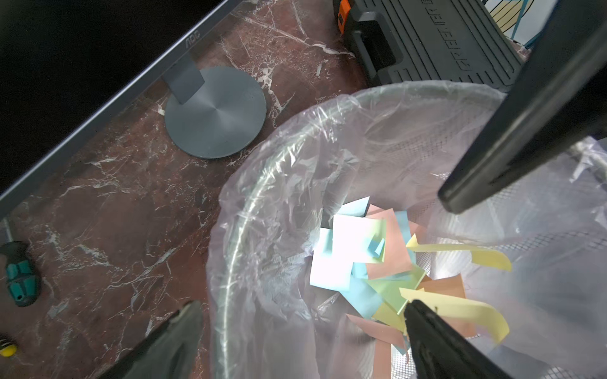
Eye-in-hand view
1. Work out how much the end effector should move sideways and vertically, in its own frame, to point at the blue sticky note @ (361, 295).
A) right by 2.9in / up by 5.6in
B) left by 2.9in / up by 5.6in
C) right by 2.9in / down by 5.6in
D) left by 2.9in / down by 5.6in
C) right by 2.9in / down by 5.6in
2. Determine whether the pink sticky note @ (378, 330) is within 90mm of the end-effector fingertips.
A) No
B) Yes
A) No
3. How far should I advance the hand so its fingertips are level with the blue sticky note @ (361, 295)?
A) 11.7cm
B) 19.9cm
A) 11.7cm
